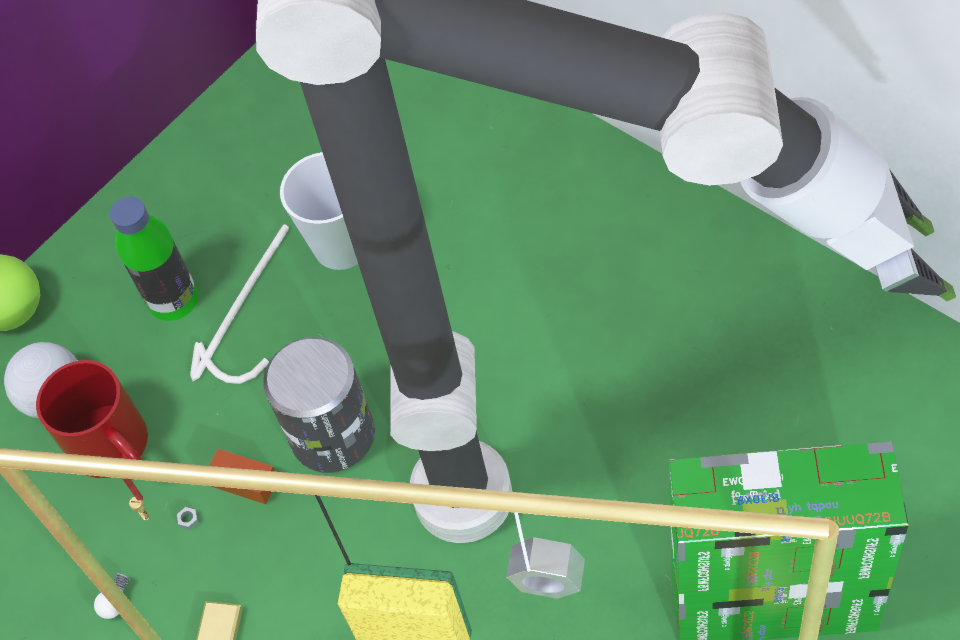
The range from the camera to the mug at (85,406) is 1.42 m.
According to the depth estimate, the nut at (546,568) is 0.94 m from the camera.
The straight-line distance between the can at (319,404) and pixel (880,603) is 0.45 m.
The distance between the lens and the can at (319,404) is 1.28 m.
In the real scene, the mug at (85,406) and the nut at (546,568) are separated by 0.62 m, point to point.
